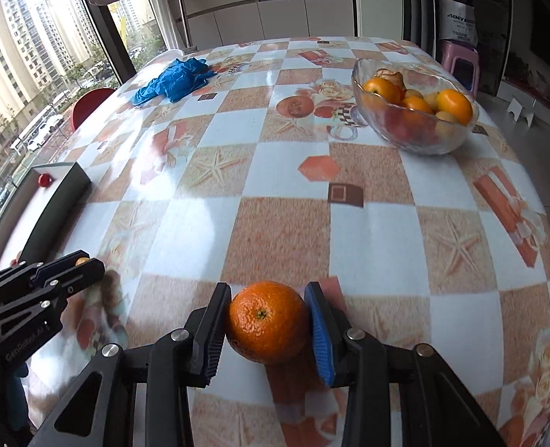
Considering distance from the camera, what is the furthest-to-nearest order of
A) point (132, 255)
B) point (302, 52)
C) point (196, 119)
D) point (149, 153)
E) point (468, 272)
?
1. point (302, 52)
2. point (196, 119)
3. point (149, 153)
4. point (132, 255)
5. point (468, 272)

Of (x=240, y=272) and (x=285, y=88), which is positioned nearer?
(x=240, y=272)

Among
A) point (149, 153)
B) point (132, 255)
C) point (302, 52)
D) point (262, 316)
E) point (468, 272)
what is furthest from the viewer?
point (302, 52)

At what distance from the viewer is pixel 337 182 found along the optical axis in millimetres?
170

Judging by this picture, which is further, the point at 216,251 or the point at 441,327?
the point at 216,251

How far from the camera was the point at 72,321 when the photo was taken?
5.19 inches

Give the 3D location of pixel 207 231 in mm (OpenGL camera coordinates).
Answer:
(-47, -6, -162)

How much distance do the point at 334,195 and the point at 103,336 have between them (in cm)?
19.6

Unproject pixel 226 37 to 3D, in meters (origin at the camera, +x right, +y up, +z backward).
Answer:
(-0.307, 1.224, -1.198)

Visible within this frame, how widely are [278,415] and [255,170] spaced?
6.71 inches

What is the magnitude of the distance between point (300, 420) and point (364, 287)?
0.081 meters

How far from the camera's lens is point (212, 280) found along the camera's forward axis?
140 millimetres

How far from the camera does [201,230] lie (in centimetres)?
16.3

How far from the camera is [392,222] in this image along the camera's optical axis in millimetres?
146

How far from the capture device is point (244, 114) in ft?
0.802

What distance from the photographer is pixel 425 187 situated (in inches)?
6.22

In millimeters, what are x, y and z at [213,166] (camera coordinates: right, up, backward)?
(-53, 50, -199)

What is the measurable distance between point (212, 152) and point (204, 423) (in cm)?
21.4

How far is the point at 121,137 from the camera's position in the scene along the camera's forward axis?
28.0cm

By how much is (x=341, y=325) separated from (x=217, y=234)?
0.343 ft

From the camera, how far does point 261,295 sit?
0.094 m

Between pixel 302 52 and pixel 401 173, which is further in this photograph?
pixel 302 52

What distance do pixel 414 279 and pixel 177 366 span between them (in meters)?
0.130
